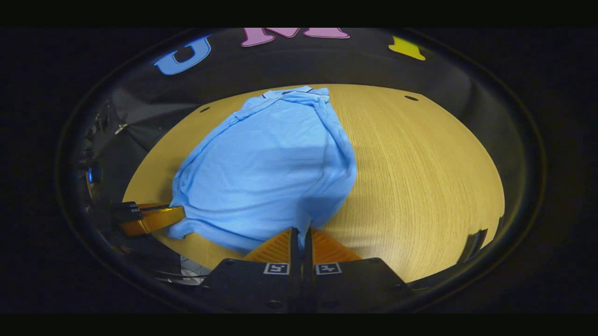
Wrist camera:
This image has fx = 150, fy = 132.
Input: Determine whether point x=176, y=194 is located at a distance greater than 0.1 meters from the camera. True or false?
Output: True.
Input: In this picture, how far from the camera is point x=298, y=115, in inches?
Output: 14.0
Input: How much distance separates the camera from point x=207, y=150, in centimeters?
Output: 31.2
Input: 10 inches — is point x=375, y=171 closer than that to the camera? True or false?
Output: True.
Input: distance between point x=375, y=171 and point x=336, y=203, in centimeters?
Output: 8.7
